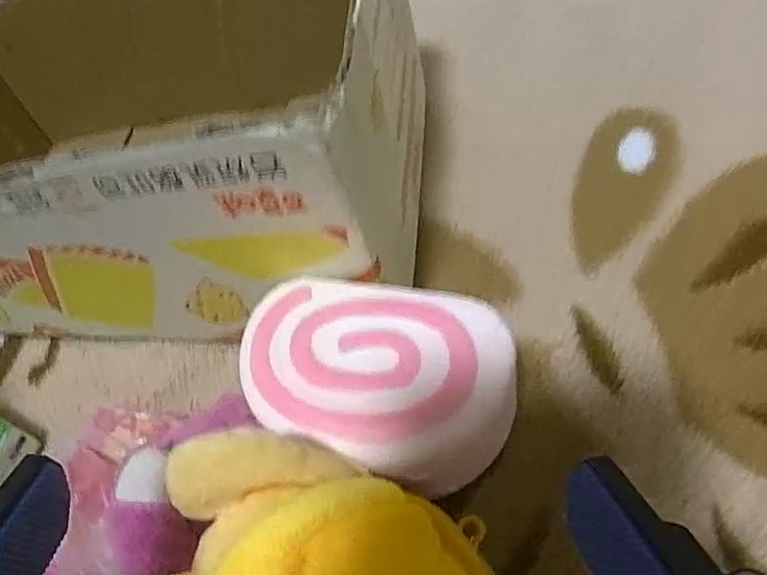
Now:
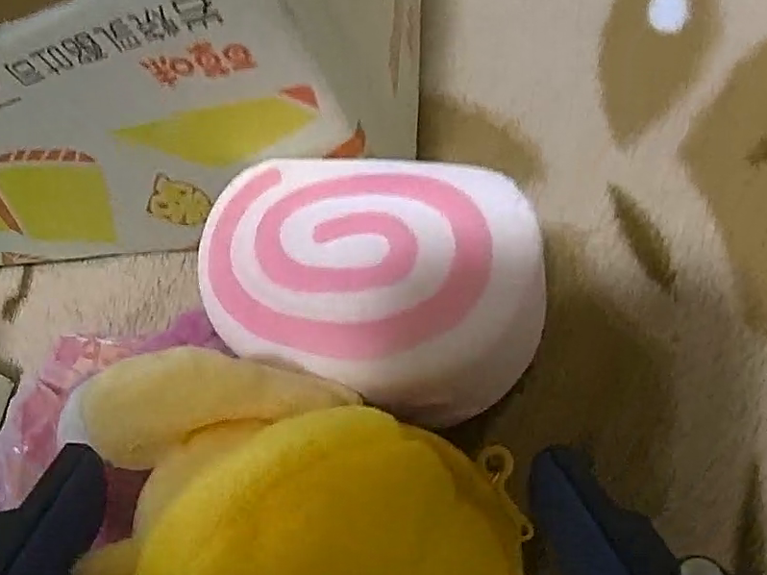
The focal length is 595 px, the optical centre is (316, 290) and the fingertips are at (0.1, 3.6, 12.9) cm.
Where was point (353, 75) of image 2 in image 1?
[377, 219]
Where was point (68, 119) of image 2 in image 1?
[135, 228]
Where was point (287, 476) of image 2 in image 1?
[325, 526]
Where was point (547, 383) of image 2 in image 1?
[513, 467]
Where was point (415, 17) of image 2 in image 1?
[419, 148]
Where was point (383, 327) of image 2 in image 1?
[389, 420]
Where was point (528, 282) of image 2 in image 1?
[503, 391]
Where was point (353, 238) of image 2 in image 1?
[370, 350]
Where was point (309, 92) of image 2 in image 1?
[343, 231]
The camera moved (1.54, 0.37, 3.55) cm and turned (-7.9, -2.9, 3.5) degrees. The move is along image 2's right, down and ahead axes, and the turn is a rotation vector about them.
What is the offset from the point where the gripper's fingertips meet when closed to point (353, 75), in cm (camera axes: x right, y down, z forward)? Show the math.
Same point in image 1: (377, 219)
Lens distortion: too large to triangulate
Depth ≈ 12.9 cm
Right of the camera ≈ 0.8 cm
Down from the camera ≈ -4.9 cm
From the fingertips = (right, down, depth) - fingertips = (0.8, -4.9, 12.9) - (0.1, 3.6, 12.9) = (0.7, -8.5, 0.0) cm
Between the fingers? no
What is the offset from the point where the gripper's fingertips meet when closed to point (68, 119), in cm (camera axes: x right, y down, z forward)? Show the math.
Same point in image 1: (135, 228)
Lens distortion: too large to triangulate
Depth ≈ 13.6 cm
Right of the camera ≈ -6.2 cm
Down from the camera ≈ -4.3 cm
From the fingertips = (right, down, depth) - fingertips = (-6.2, -4.3, 13.6) - (0.1, 3.6, 12.9) = (-6.3, -7.9, 0.7) cm
Between the fingers? no
